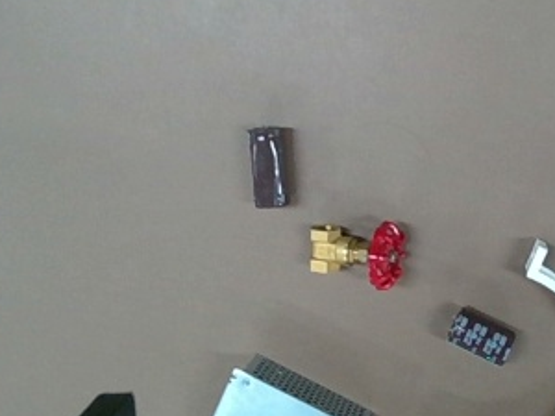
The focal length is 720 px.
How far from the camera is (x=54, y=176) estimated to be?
63.2 centimetres

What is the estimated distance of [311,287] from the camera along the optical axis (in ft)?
1.939

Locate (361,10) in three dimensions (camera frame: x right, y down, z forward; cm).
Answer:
(6.5, -15.2, 54.1)

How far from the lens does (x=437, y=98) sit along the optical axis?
537 millimetres

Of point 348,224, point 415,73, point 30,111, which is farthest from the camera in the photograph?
point 30,111

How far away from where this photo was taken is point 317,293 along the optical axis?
0.590 metres

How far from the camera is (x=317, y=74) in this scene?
55.9cm

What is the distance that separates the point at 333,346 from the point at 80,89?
0.295m

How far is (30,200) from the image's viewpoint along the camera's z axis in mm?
642

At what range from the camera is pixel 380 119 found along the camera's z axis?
0.552m

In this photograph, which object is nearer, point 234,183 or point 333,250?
point 333,250

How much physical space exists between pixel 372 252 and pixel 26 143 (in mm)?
309

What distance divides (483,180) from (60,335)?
0.384 m

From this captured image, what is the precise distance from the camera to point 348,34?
547 millimetres

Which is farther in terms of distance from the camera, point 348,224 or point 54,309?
point 54,309

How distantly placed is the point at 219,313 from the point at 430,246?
18.5 cm

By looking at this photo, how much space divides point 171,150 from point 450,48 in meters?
0.239

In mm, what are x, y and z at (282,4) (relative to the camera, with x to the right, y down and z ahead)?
(4, -159, 556)

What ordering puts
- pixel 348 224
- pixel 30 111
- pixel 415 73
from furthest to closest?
pixel 30 111
pixel 348 224
pixel 415 73

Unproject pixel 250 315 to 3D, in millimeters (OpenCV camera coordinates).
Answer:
(-20, 88, 609)

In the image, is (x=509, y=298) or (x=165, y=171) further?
(x=165, y=171)

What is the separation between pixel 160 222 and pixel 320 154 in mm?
148

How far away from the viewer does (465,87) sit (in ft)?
1.739
